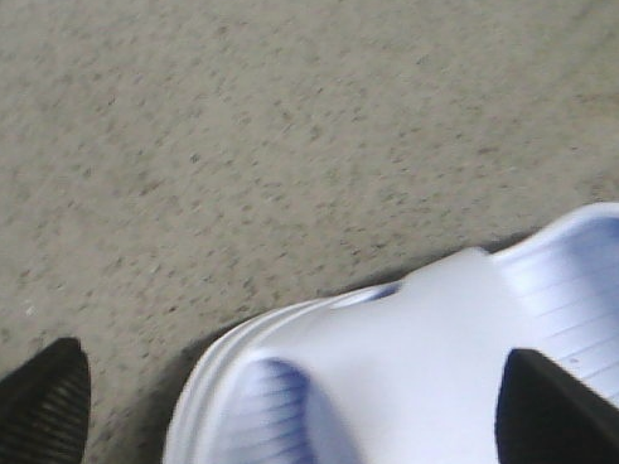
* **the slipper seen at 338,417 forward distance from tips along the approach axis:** 1.3 in
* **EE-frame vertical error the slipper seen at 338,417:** down by 1.3 in
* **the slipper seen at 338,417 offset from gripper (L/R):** right by 0.4 in
